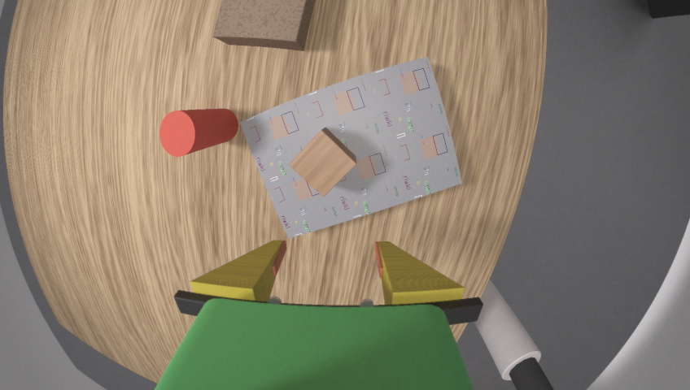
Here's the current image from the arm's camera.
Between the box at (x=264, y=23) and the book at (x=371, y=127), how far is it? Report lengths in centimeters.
I get 13.0 cm.
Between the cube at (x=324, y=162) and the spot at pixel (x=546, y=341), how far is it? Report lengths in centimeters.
I get 258.7 cm.
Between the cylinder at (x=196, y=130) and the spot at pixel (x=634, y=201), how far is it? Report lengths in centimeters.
I get 257.4 cm.
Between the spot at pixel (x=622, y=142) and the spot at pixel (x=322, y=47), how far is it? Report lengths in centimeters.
I get 206.9 cm.
